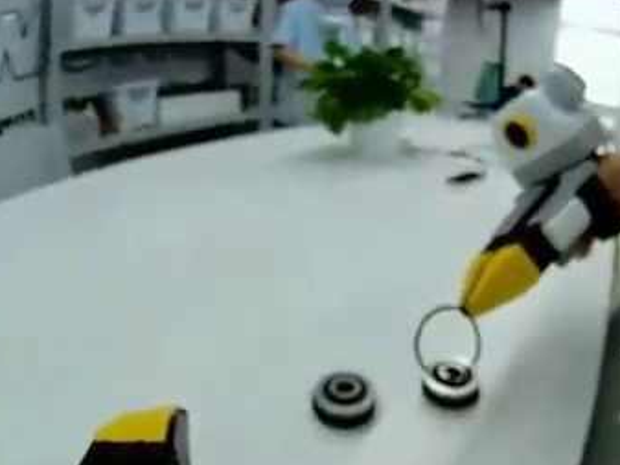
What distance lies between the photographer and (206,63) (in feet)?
9.360

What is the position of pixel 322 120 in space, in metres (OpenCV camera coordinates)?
(0.026, -0.279, 0.955)

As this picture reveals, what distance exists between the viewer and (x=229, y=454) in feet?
0.729

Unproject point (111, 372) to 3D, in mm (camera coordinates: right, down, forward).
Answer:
(-177, 116, 293)

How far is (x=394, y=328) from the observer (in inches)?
13.40

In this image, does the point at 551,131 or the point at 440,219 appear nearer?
the point at 551,131

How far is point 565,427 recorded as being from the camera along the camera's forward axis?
0.206 meters

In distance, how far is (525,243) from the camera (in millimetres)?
206

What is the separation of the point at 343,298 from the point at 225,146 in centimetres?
93.5

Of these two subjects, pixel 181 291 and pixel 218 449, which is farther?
pixel 181 291

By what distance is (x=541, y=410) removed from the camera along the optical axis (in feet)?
0.741

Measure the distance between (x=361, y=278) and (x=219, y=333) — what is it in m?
0.168

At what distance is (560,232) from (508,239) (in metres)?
0.046

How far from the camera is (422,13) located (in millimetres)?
3888

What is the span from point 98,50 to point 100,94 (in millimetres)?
425

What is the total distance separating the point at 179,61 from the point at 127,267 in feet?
8.817

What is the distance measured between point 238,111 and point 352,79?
2.142 meters

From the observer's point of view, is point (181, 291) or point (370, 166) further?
point (370, 166)

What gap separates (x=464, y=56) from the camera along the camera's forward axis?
4.729 meters

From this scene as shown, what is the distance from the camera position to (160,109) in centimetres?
240.4

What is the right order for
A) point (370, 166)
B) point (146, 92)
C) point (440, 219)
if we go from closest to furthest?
point (440, 219) → point (370, 166) → point (146, 92)

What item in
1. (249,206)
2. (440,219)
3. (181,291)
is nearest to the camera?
(181,291)

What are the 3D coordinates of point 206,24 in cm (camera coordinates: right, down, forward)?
(-71.3, -127.6, 217.3)
